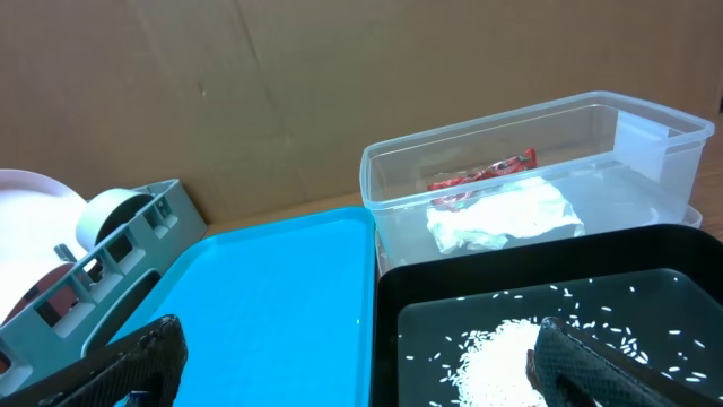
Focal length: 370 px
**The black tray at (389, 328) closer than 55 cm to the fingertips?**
Yes

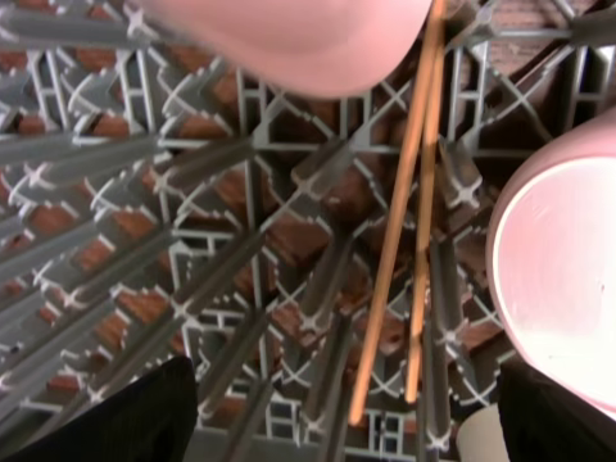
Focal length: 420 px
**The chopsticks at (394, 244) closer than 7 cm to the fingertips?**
No

